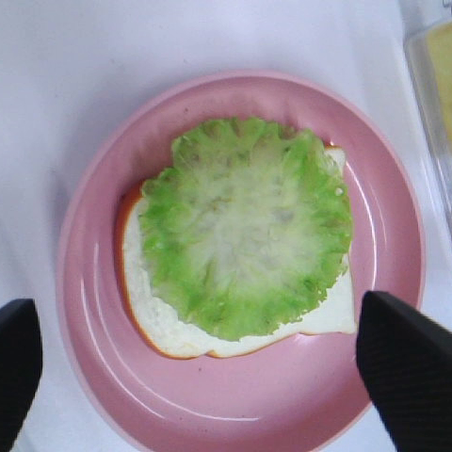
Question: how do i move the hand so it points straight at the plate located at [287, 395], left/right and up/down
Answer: 2.2 inches to the right; 5.2 inches down

